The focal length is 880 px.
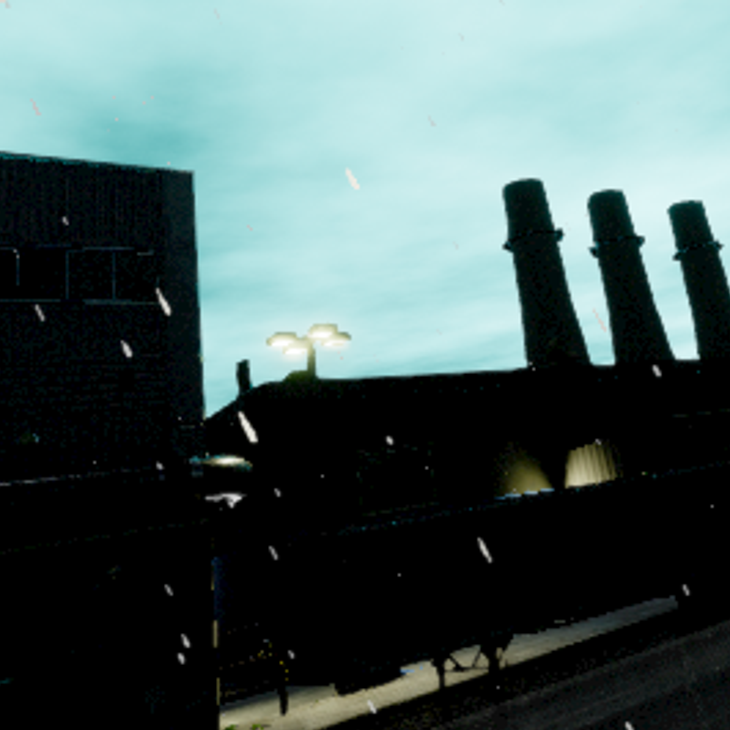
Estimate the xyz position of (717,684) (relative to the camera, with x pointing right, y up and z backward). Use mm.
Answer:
(6475, -5604, -16332)

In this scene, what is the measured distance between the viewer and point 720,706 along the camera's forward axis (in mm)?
14608

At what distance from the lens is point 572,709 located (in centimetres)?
1774

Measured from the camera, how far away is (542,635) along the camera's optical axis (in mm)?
29598

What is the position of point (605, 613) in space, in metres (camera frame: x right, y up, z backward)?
(8.56, -8.23, -31.56)

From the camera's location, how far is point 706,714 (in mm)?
14325

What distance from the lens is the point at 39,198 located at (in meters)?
25.9

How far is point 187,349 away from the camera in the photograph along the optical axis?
26.5m

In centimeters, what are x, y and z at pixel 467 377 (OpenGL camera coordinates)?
(520, -30, -4249)

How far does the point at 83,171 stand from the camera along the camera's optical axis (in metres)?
26.6

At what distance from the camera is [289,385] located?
38371mm

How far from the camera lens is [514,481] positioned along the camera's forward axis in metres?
43.2
